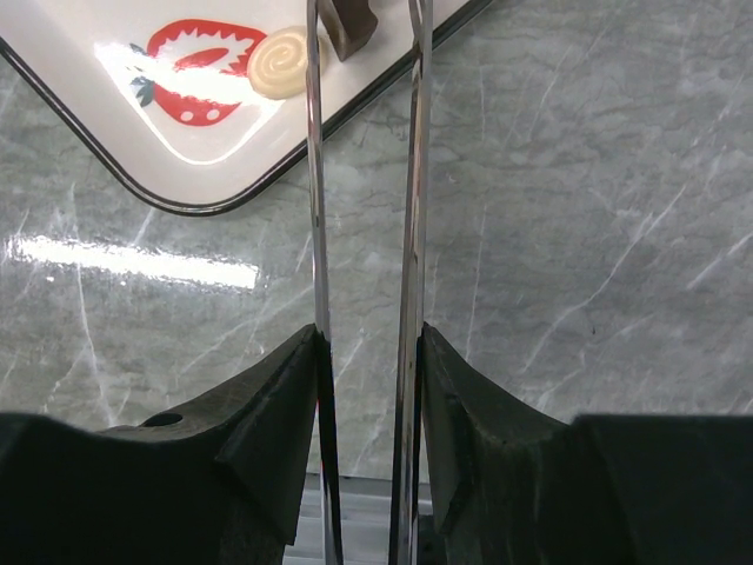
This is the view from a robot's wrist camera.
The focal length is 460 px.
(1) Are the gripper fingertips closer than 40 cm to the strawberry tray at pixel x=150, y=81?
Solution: Yes
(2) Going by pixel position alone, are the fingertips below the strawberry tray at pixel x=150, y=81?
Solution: Yes
